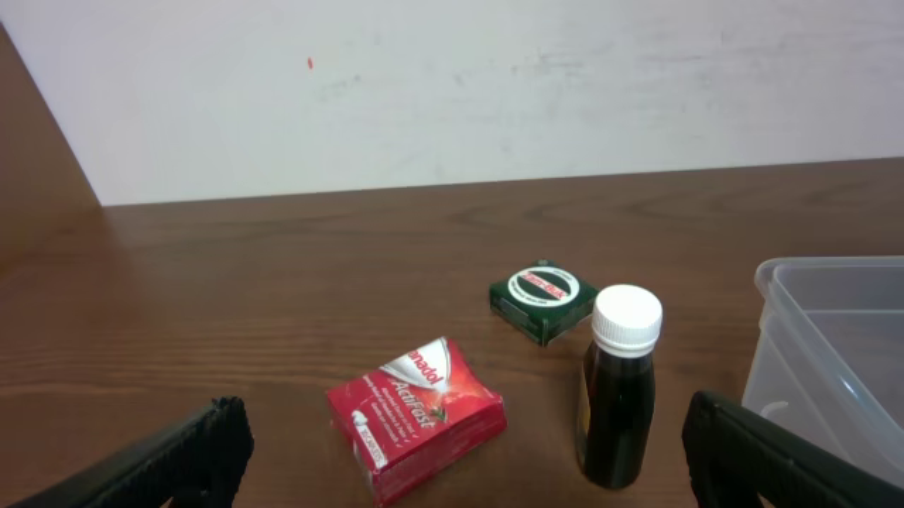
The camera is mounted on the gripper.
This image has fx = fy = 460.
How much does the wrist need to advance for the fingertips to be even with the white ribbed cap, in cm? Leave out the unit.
10.5
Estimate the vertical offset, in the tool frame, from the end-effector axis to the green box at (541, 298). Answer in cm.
11.5 down
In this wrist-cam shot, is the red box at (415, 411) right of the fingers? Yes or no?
No
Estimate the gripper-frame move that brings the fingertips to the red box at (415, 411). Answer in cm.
2.2 to the left, then 12.4 down, then 12.5 forward
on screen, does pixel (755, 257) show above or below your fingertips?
Above
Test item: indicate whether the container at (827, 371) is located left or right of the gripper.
right
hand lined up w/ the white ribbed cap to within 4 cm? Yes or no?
No
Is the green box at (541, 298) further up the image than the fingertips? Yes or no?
Yes
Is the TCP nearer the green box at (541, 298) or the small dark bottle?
small dark bottle
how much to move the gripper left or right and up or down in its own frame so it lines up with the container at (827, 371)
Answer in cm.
16.9 to the right, then 6.6 down
